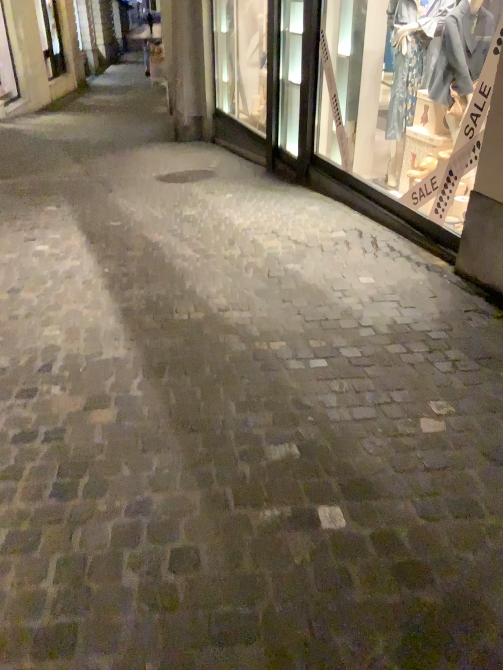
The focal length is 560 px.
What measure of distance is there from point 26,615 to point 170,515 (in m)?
0.45

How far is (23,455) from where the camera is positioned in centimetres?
192

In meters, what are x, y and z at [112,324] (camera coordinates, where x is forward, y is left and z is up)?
(2.91, 0.72, 0.02)

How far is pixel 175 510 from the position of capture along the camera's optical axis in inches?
65.8

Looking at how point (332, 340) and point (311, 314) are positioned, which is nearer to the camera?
point (332, 340)

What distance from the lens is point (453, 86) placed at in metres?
4.06

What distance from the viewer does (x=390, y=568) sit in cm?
147

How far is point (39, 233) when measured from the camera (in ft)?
15.2

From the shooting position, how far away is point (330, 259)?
12.6 ft

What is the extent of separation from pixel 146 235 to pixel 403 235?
6.59ft

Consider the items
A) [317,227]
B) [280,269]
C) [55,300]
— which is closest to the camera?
[55,300]

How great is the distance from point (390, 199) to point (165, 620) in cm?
386

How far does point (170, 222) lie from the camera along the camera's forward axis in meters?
4.81

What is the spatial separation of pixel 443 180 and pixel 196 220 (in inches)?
82.8

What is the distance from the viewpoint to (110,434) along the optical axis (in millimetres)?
2016

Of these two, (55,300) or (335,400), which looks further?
(55,300)

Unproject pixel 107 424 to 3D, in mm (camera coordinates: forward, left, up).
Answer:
(2078, 533, -359)

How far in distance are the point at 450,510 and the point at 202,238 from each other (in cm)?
314

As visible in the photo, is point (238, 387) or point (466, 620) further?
point (238, 387)

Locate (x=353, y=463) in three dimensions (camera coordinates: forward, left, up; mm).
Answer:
(1852, -343, -451)

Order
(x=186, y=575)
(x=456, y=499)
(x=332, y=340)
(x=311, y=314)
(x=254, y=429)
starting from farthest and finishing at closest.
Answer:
(x=311, y=314)
(x=332, y=340)
(x=254, y=429)
(x=456, y=499)
(x=186, y=575)

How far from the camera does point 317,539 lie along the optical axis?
1563 millimetres

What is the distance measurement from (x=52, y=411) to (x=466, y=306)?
215 cm
